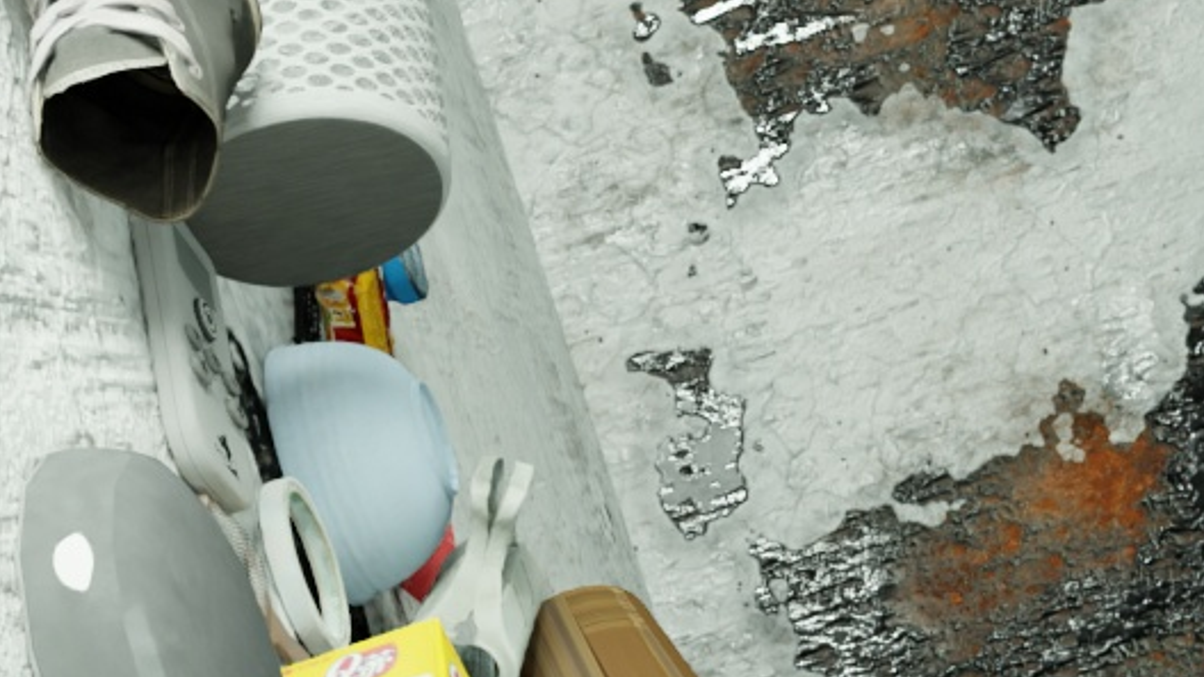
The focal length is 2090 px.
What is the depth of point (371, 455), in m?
1.113
